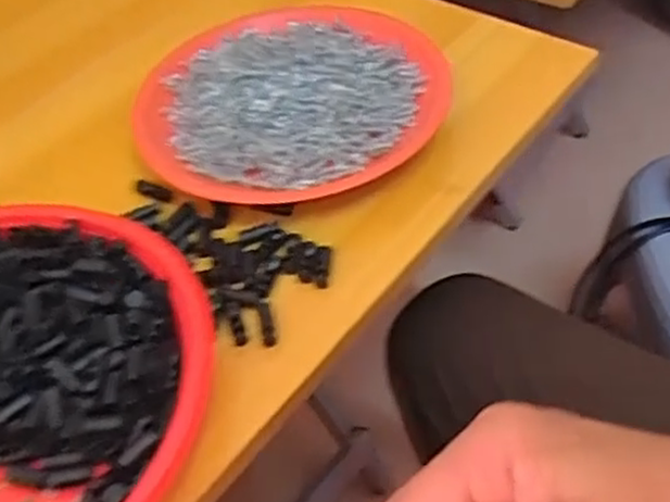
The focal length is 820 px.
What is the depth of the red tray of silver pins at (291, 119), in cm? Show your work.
Edge pixels: (131, 125), (451, 89)
Physical span: about 20.5 cm
Apparent span = sqrt((451 - 131)^2 + (125 - 89)^2) = 322 px
Distance from the camera = focal length * physical span / apparent span = 820 * 20.5 / 322 = 52.2 cm
